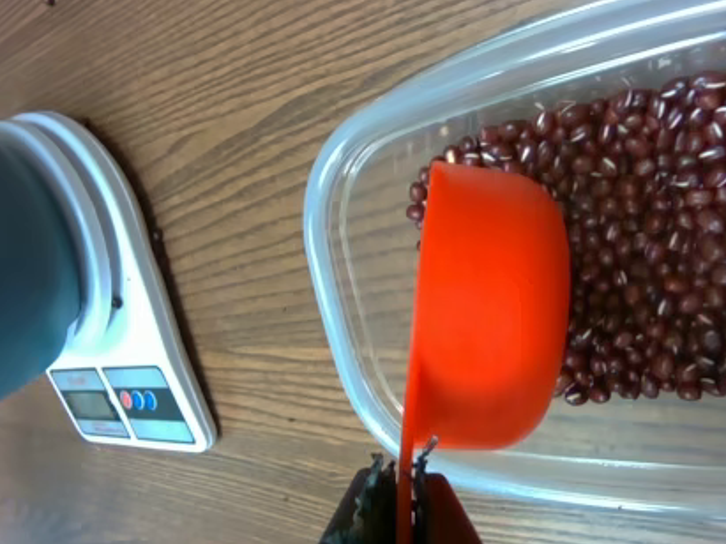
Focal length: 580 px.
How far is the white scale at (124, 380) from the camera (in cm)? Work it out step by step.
Real size ≈ 21.5 cm
Opposite edges: (32, 113), (148, 447)
Size in the image = √((148 - 32)² + (447 - 113)²) = 354 px
Distance = focal length · real size / size in the image = 580 · 21.5 / 354 = 35.2 cm
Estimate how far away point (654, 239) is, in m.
0.174
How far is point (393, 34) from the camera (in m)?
0.223
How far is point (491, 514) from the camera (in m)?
0.262
